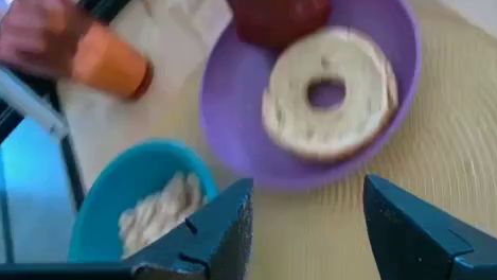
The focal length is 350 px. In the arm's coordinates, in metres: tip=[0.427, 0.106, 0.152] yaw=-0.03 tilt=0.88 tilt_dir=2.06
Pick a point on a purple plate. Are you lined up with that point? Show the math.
Purple plate: pixel (370, 10)
Going straight down, the gripper lands at: (408, 233)
Offset right in the picture ≈ -0.003 m
Offset up in the picture ≈ 0.175 m
Picture right, in the arm's axes = (cos(yaw), sin(yaw)) = (cos(-0.03), sin(-0.03)) = (1.000, -0.030)
Picture up, in the arm's axes = (-sin(yaw), cos(yaw)) = (0.030, 1.000)
Move = offset right * picture right + offset up * picture up = -0.003 * (1.000, -0.030) + 0.175 * (0.030, 1.000) = (0.002, 0.175) m
Target = tip + move = (0.427, 0.106) + (0.002, 0.175) = (0.429, 0.281) m
Length of the move = sqrt(0.002^2 + 0.175^2) = 0.175 m
Lined up (within 0.02 m)? 0.175 >= 0.02, so no
